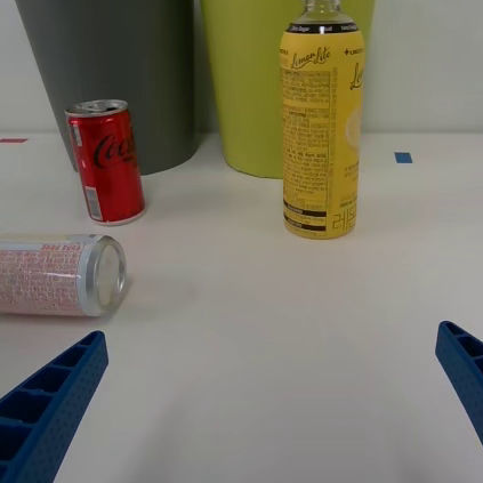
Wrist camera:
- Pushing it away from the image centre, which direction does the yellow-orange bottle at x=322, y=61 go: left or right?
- right
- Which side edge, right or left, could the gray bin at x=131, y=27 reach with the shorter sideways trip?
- left
